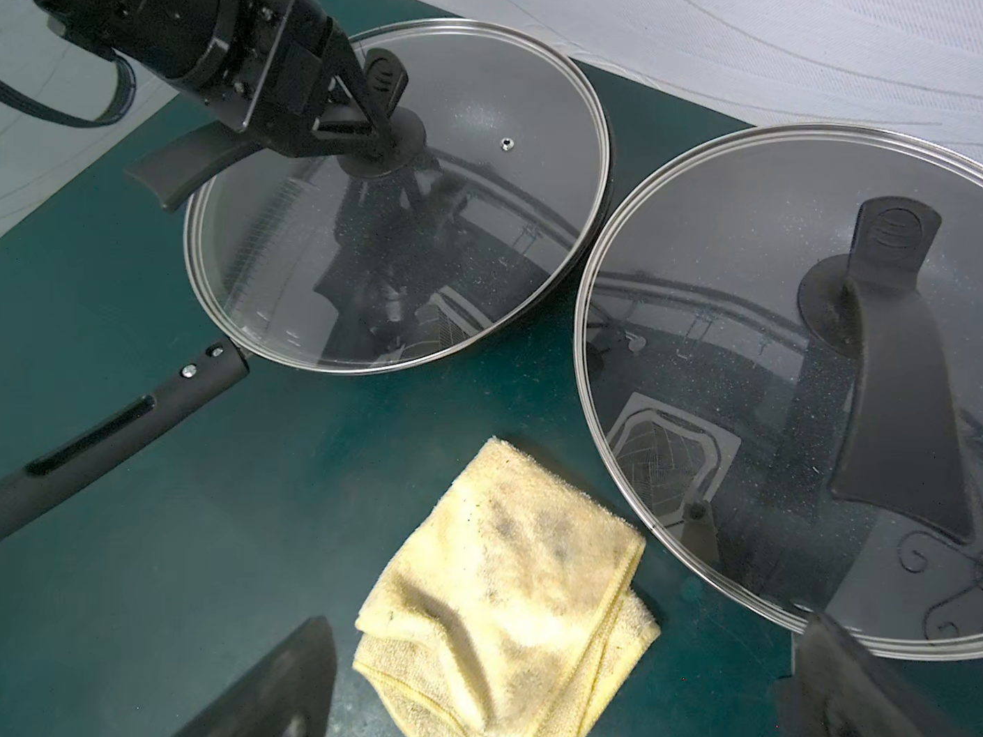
Prompt: from the fingertips, is the pale yellow terry cloth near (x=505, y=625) under 37 cm away
Yes or no?
Response: yes

Prompt: Please report the left/right offset of the handle near (x=26, y=492) from the gripper. Reply in plain English.
Response: From here, 28.5 cm to the left.

Prompt: From where this photo was taken, how far away is the handle near (x=26, y=492)? Reply in plain English.
Response: Close to 25.1 cm.

